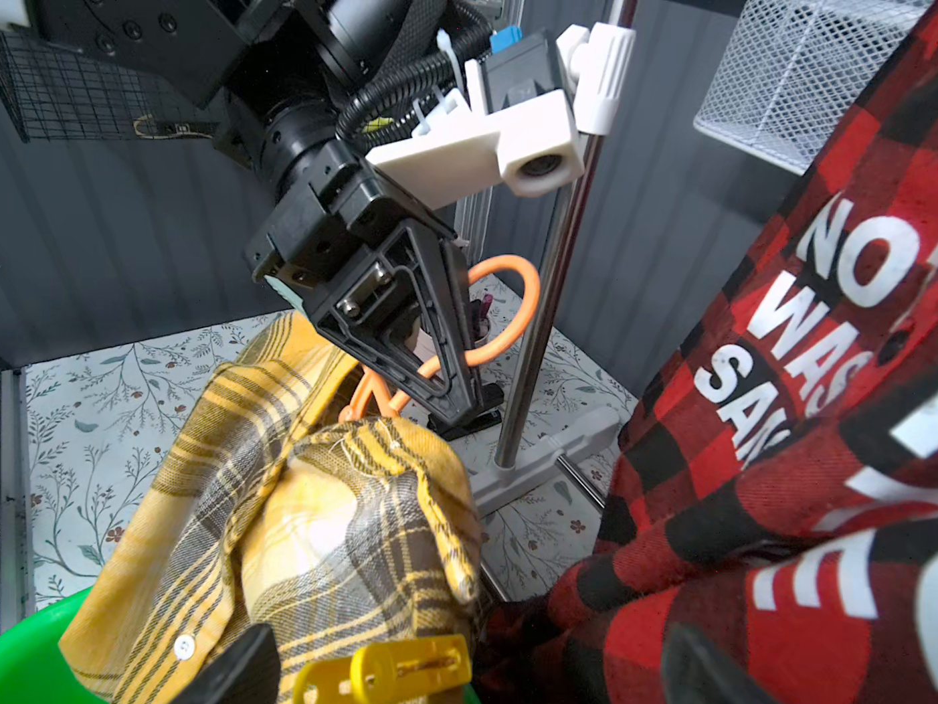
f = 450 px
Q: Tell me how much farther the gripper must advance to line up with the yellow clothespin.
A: 0.005 meters
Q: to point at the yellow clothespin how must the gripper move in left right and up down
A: 0.022 meters left; 0.015 meters down
